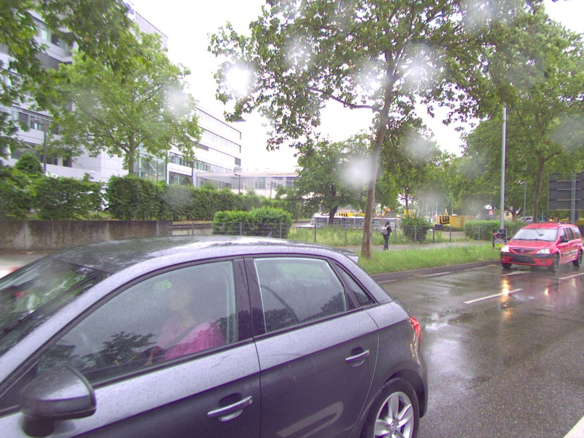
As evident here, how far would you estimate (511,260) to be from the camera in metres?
14.0

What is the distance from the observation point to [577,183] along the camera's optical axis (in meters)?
28.4

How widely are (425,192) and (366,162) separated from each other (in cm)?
3751

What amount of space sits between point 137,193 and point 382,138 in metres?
10.9

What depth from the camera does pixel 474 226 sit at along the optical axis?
37.9 meters

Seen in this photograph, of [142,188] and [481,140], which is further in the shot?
[481,140]

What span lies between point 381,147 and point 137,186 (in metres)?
10.9

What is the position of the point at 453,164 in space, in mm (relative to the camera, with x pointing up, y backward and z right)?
(3640, -28273, 11270)

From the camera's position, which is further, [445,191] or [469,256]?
[445,191]

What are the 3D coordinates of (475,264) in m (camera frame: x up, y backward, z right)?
(-1.58, -14.67, 6.66)

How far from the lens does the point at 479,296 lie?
332 inches

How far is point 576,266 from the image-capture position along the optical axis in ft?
48.1

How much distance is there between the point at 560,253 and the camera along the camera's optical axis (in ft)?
44.0

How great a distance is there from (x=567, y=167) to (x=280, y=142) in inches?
891

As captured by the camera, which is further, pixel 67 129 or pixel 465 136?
pixel 67 129

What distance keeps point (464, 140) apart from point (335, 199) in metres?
12.2

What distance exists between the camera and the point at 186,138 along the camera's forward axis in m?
31.3

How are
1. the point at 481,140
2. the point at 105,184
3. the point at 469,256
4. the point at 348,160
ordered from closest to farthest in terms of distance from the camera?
the point at 469,256 < the point at 105,184 < the point at 481,140 < the point at 348,160

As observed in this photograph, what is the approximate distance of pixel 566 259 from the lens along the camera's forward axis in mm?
13981

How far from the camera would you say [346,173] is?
33880 millimetres

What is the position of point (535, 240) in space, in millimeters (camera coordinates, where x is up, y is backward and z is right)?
(-708, -14039, 8450)

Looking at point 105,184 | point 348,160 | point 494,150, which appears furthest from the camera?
point 348,160

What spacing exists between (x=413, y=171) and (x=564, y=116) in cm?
1148
